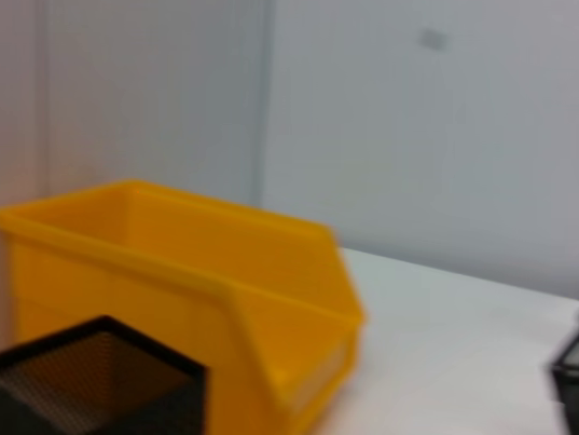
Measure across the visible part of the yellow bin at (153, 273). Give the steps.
Physical size ~ 24.3 cm
Edge pixels: (10, 268), (356, 351)
Size in the image = sqrt((356 - 10)**2 + (351 - 268)**2) = 356 px
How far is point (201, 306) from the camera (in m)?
0.370
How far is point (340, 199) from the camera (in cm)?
82.9
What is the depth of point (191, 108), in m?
0.663
